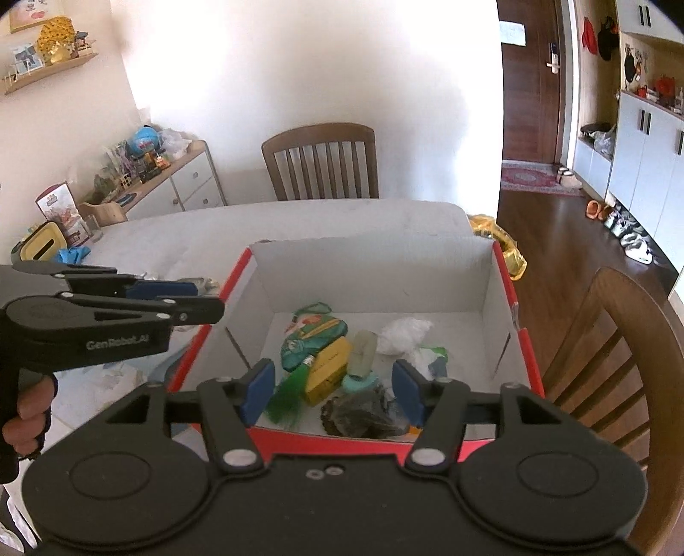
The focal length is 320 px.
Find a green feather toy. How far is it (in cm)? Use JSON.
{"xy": [289, 396], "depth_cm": 28.5}
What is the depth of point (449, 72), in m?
0.895
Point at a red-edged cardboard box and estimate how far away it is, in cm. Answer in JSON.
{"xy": [376, 274], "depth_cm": 34.6}
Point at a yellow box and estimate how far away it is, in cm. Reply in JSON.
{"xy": [327, 370], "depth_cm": 29.7}
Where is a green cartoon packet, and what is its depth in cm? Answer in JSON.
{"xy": [314, 338], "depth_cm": 31.9}
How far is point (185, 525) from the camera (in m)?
0.036
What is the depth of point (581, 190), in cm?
192.6
